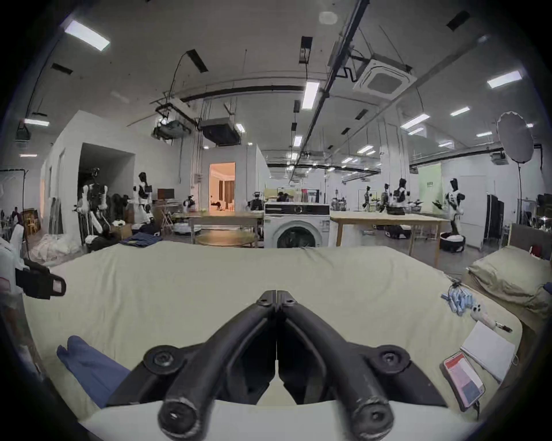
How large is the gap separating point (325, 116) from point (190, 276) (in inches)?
348.96

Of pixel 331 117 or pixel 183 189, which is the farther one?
pixel 331 117

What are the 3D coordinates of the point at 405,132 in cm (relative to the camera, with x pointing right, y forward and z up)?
(563.3, 490.8, 383.9)

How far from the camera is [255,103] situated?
5.952m

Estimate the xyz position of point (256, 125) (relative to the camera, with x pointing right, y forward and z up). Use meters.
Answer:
(-1.084, 8.063, 5.281)

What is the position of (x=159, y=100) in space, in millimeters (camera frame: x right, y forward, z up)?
(-3679, 3339, 3808)

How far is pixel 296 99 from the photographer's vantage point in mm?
5692

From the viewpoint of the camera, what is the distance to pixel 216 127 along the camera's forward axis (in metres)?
4.612

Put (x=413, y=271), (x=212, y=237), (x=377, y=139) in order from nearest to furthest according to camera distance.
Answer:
(x=413, y=271)
(x=212, y=237)
(x=377, y=139)

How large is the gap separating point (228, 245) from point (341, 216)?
43.82 inches

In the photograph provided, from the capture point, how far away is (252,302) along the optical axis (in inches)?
17.67

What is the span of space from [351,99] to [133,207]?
8795 millimetres

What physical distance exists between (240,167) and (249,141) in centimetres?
329.8

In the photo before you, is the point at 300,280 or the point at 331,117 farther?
the point at 331,117

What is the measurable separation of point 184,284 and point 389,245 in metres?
3.822

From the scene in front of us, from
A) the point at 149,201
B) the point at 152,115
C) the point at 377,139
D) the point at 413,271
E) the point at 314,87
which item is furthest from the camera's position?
the point at 377,139

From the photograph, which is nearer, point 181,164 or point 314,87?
point 314,87

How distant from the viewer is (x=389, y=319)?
0.321 metres

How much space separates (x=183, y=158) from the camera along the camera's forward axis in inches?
213.14

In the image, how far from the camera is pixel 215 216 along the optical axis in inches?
59.96

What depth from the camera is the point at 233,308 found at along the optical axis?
1.352ft

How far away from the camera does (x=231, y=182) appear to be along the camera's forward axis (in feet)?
23.000

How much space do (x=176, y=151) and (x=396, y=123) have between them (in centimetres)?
916.2
